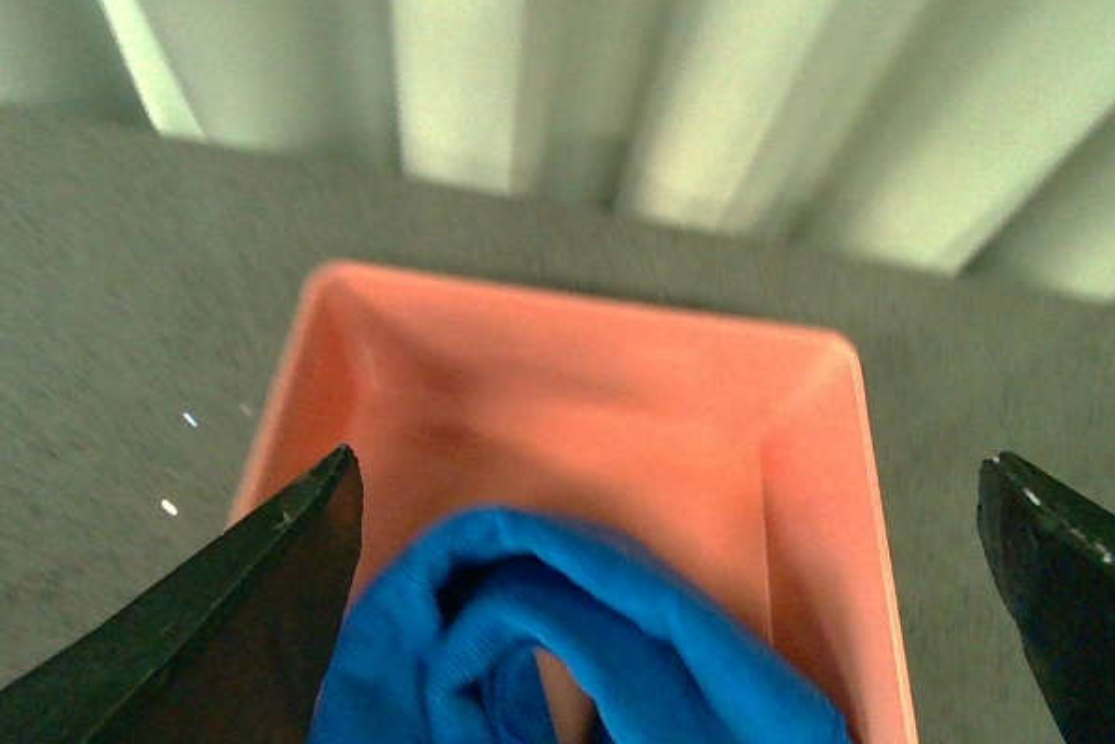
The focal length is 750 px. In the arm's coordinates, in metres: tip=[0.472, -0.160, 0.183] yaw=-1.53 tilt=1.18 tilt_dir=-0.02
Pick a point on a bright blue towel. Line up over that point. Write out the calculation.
Bright blue towel: pixel (560, 631)
Where the gripper would land: (520, 723)
Error right in the image: about 0.010 m
Error up in the image: about 0.025 m
Image right, in the arm's axes = (cos(yaw), sin(yaw)) = (cos(-1.53), sin(-1.53)) = (0.041, -0.999)
Image up, in the arm's axes = (-sin(yaw), cos(yaw)) = (0.999, 0.041)
Move = error right * image right + error up * image up = 0.010 * (0.041, -0.999) + 0.025 * (0.999, 0.041) = (0.025, -0.009) m
Target = tip + move = (0.472, -0.160) + (0.025, -0.009) = (0.497, -0.169) m
Length of the move = sqrt(0.025^2 + (-0.009)^2) = 0.027 m
Lined up before moving (within 0.02 m)? 0.027 >= 0.02, so no
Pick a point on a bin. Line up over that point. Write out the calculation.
Bin: pixel (616, 390)
Where the gripper would land: (520, 723)
Error right in the image: about 0.042 m
Error up in the image: about 0.161 m
Image right, in the arm's axes = (cos(yaw), sin(yaw)) = (cos(-1.53), sin(-1.53)) = (0.041, -0.999)
Image up, in the arm's axes = (-sin(yaw), cos(yaw)) = (0.999, 0.041)
Move = error right * image right + error up * image up = 0.042 * (0.041, -0.999) + 0.161 * (0.999, 0.041) = (0.163, -0.035) m
Target = tip + move = (0.472, -0.160) + (0.163, -0.035) = (0.635, -0.195) m
Length of the move = sqrt(0.163^2 + (-0.035)^2) = 0.167 m
Lined up before moving (within 0.02 m)? 0.167 >= 0.02, so no
